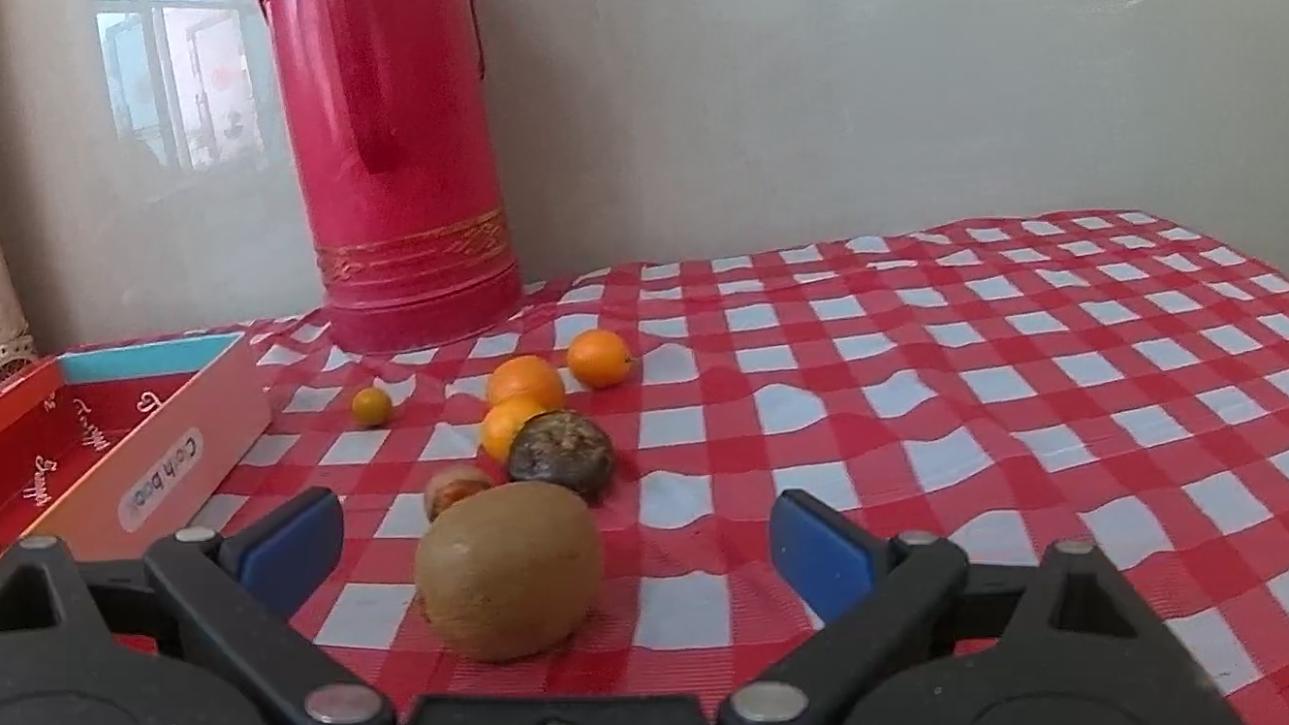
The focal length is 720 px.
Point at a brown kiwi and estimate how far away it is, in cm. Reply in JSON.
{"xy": [509, 572], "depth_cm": 19.4}
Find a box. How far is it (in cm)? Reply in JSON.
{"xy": [148, 454], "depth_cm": 28.2}
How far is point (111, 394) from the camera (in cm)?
41.2
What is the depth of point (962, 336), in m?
0.357
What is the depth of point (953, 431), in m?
0.266
